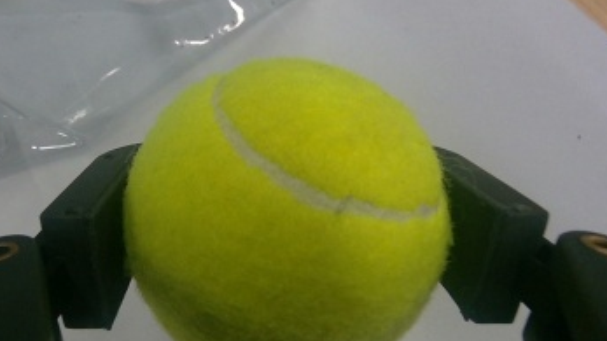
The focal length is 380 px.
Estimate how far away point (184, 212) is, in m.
0.07
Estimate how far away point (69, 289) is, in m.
0.07
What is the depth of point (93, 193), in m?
0.08
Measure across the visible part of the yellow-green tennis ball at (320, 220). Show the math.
Real size ≈ 6.6 cm
Opposite edges: (126, 220), (448, 220)
Size in pixels = 448 − 126 = 322 px
